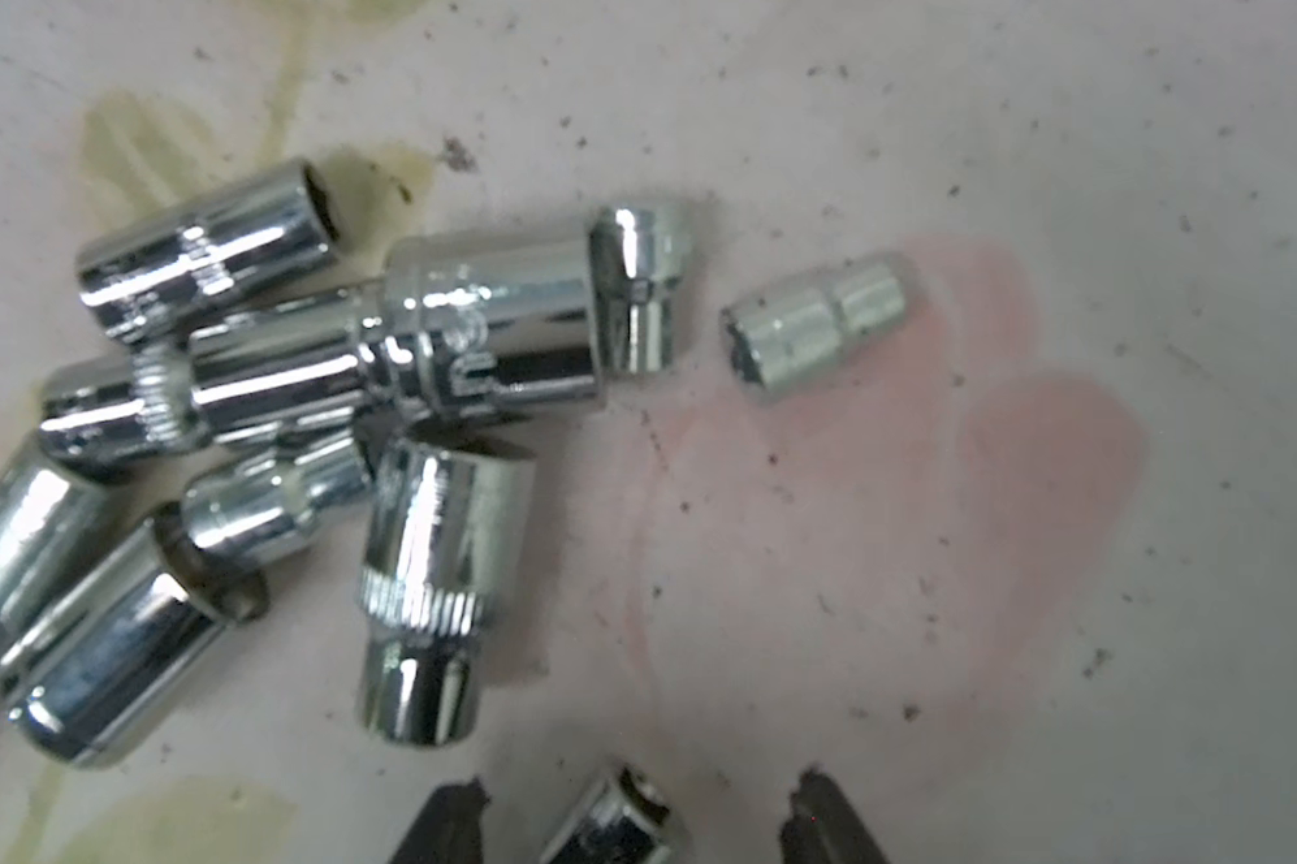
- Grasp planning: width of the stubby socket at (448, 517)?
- Around 0.015 m.
